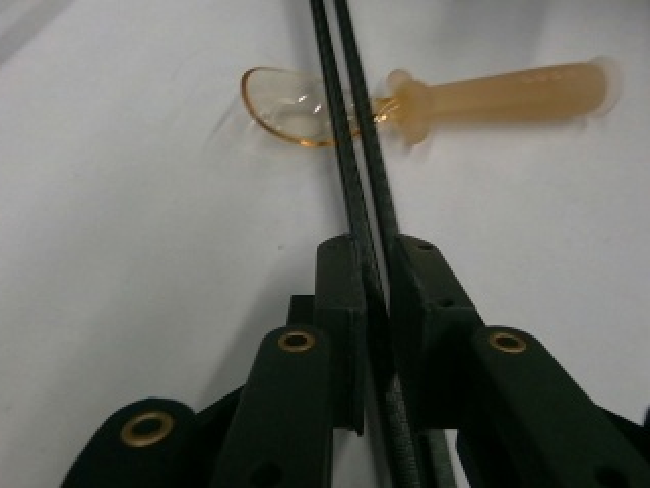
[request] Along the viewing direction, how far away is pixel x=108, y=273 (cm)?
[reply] 11.7 cm
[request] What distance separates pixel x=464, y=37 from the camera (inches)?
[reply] 6.8 in
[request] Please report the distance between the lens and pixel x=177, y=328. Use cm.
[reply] 11.3 cm
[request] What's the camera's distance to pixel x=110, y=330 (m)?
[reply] 0.111 m
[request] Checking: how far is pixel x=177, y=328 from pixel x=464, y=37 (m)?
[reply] 0.151 m
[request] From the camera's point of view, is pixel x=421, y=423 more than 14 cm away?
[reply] no
